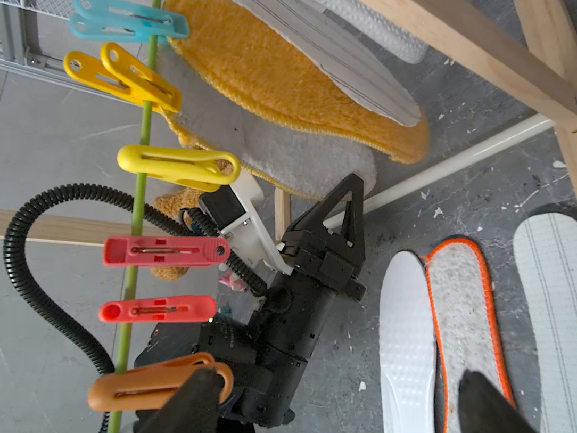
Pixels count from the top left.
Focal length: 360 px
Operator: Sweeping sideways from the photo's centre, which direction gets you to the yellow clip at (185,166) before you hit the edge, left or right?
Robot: left
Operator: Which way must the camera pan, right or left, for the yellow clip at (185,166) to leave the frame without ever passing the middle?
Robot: right
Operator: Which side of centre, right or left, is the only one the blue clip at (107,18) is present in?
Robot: left
